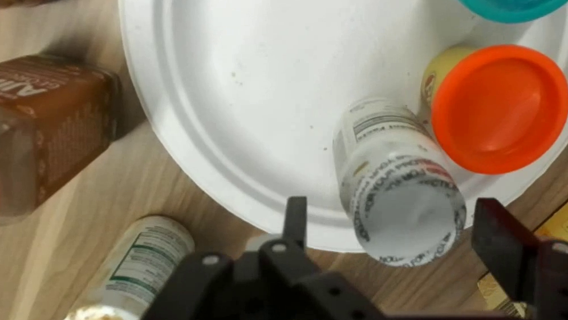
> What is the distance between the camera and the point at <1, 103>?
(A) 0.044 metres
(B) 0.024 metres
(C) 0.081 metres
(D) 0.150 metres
(D)
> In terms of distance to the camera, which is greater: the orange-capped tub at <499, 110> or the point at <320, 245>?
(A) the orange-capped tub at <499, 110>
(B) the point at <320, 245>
(B)
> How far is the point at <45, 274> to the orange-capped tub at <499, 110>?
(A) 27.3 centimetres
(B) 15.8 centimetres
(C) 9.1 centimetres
(A)
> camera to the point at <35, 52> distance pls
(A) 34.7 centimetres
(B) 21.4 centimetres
(B)
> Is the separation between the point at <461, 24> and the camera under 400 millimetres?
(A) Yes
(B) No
(A)
